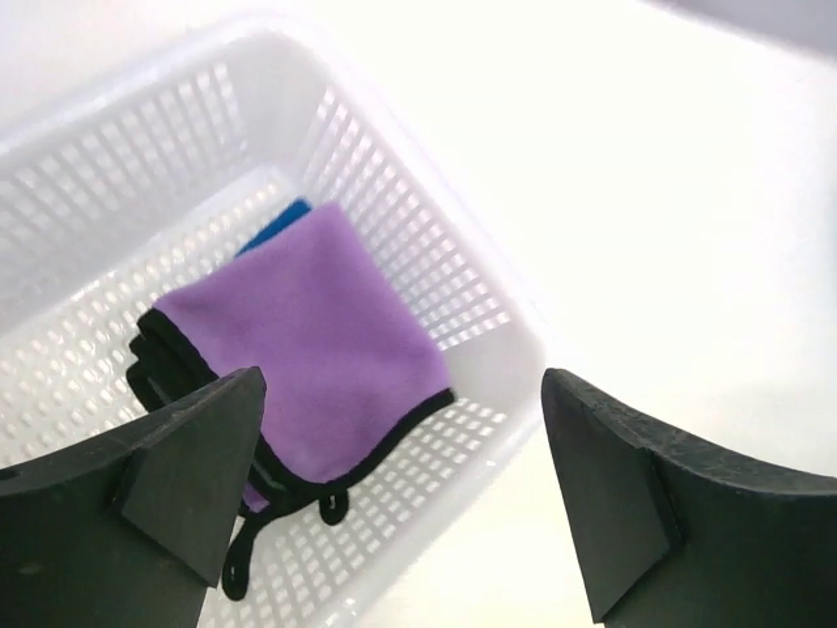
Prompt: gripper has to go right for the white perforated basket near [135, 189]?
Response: Nope

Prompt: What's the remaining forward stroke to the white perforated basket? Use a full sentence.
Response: Along the gripper's pointing direction, the white perforated basket lies ahead of the fingertips by 6.1in.

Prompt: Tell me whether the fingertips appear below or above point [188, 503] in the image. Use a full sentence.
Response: The fingertips appear above point [188, 503] in the image.

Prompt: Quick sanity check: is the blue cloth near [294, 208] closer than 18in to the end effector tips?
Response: Yep

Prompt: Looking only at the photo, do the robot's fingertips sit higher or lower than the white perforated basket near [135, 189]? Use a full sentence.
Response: In the photo, the robot's fingertips appear lower than the white perforated basket near [135, 189].

